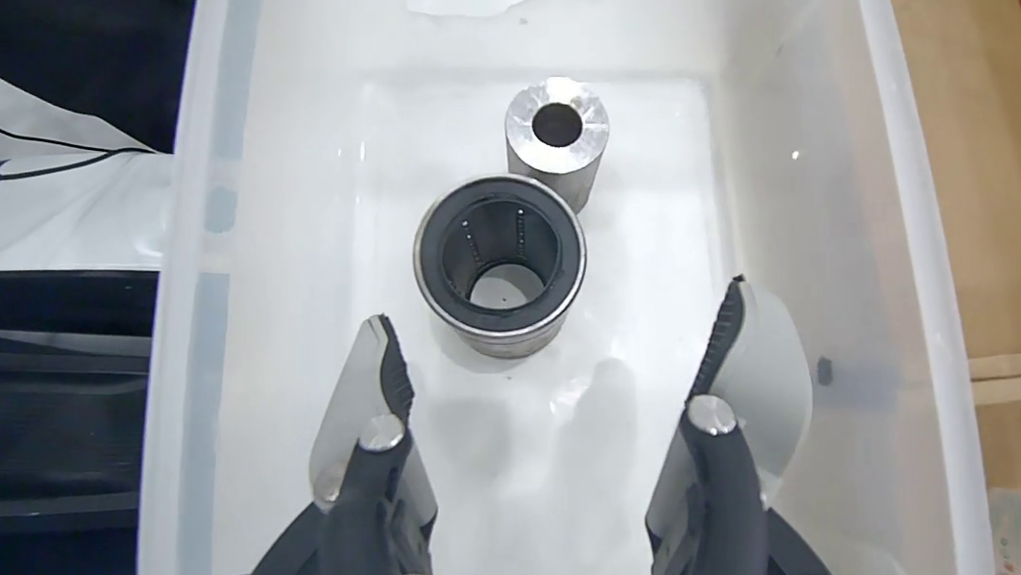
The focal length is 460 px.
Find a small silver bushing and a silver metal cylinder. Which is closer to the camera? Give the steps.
Small silver bushing: pixel (500, 261), depth ≈ 19.5 cm
Silver metal cylinder: pixel (556, 127), depth ≈ 17.0 cm
Comparison: 17.0 < 19.5
Closer to the camera: silver metal cylinder
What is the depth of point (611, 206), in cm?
21.5
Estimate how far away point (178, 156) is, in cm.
10.7
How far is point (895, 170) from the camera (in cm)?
12.1
